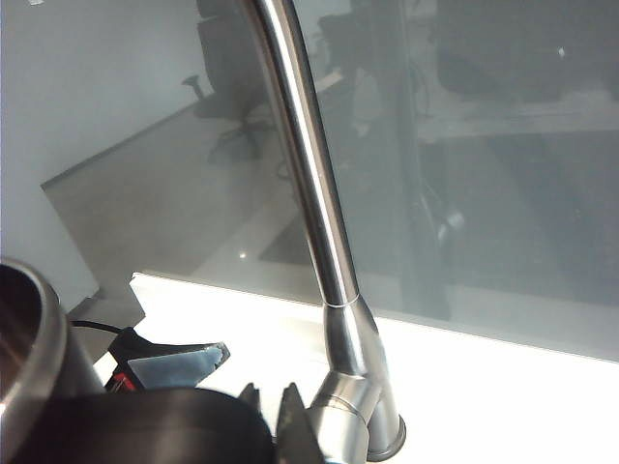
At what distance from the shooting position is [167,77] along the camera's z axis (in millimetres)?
346

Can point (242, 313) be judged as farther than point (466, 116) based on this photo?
Yes

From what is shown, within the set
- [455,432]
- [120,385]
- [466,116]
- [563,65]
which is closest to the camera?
[563,65]

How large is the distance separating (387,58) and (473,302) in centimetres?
18.4

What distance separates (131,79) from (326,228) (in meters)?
0.233

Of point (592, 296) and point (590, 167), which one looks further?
point (592, 296)

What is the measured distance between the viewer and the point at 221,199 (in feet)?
1.291

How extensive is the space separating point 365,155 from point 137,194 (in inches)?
10.22

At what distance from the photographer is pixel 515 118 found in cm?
24.4

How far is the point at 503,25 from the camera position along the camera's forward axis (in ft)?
0.731

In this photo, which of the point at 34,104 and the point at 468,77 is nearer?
the point at 468,77

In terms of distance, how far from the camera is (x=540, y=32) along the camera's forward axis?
21.7cm

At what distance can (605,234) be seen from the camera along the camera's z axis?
25.5cm

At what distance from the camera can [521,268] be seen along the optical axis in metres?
0.293

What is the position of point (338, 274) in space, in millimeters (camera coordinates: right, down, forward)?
(14, 26, 259)

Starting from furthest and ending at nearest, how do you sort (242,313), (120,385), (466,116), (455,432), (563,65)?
(242,313)
(455,432)
(120,385)
(466,116)
(563,65)

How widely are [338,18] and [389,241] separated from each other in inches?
6.16

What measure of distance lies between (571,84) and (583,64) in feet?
0.036

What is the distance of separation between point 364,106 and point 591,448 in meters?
0.277

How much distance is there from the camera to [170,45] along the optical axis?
1.076 feet

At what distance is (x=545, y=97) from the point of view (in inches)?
9.11

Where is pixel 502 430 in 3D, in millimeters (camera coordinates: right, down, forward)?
(138, 147, 325)

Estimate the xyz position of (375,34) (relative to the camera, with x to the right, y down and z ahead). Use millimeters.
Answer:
(35, -113, 254)
